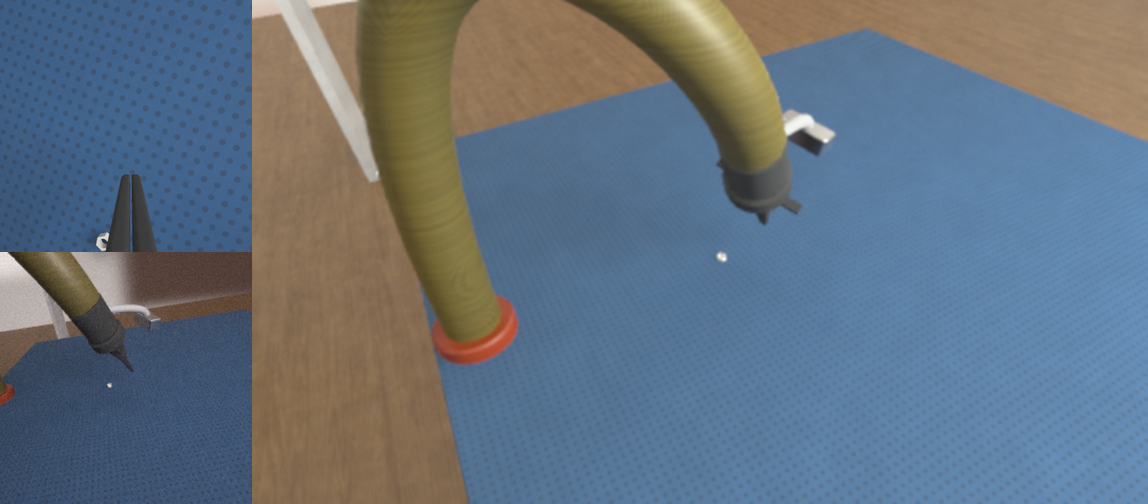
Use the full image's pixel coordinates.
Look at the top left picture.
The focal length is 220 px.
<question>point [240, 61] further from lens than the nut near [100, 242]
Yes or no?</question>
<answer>no</answer>
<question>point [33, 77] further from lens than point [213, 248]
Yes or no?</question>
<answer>yes</answer>
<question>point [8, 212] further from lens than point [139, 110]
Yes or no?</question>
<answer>yes</answer>
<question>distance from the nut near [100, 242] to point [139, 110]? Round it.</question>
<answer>approx 10cm</answer>
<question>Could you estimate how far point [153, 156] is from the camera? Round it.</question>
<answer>14cm.</answer>
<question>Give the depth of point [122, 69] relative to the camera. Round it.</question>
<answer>The camera is 14cm from point [122, 69].</answer>
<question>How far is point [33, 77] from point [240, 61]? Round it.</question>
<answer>Estimated: 14cm.</answer>
